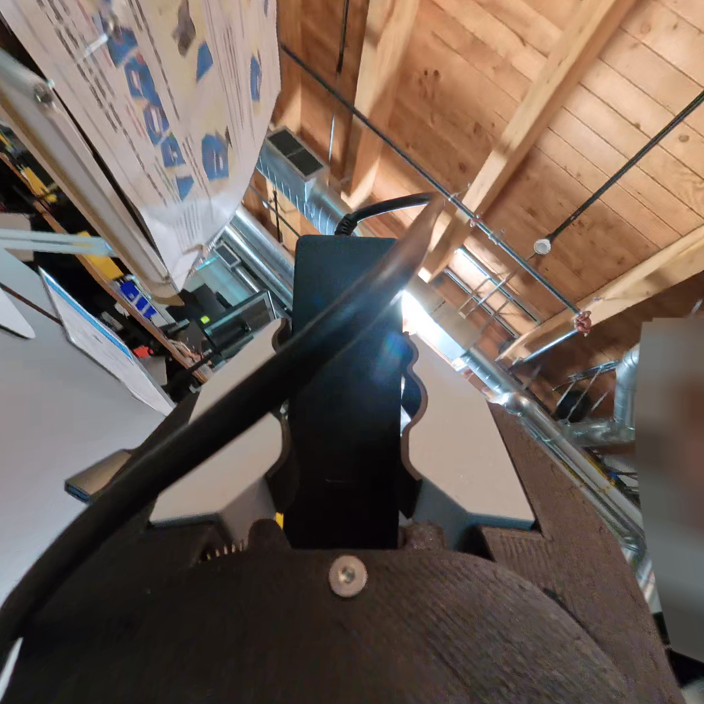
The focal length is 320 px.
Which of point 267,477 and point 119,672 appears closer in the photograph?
point 119,672

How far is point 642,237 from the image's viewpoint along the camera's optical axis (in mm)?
2158

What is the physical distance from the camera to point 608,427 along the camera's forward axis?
2.379 metres

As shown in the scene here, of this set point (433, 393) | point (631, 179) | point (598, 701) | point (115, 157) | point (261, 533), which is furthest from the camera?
point (631, 179)

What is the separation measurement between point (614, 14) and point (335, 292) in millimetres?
2464

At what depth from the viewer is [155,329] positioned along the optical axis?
2.567 metres

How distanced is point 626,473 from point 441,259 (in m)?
2.517

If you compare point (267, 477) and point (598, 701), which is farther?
point (267, 477)

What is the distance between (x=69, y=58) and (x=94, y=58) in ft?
0.063

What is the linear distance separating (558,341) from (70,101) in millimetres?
2784

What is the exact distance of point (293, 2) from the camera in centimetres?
291.5

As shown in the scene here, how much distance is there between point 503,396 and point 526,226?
145.6 centimetres

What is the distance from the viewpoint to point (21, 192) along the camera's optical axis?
3177 millimetres

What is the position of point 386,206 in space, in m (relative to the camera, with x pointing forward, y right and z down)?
(0.148, 0.016, -0.067)

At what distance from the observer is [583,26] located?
5.011ft

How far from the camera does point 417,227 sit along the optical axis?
0.080 metres

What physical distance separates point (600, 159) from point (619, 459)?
2541 millimetres

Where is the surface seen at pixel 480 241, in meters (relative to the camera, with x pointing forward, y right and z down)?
(3.121, 1.253, -1.076)

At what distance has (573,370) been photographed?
322.8cm

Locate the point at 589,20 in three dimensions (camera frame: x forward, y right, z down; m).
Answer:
(1.500, 1.094, -1.524)

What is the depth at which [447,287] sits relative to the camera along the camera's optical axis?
373.1cm

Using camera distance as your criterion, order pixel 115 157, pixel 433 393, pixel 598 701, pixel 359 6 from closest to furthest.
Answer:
pixel 598 701 → pixel 433 393 → pixel 115 157 → pixel 359 6

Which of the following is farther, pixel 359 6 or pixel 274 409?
pixel 359 6
